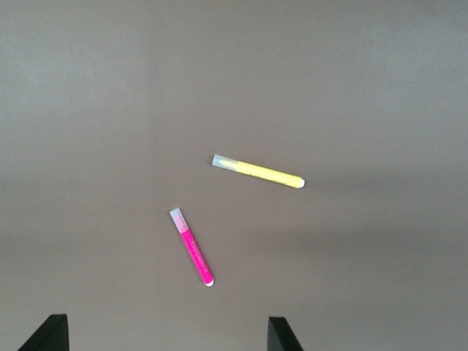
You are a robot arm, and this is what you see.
- What distance lies between the magenta-pink pen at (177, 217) and the tips of the gripper? (in centimetres)
- The gap is 34.3 cm.
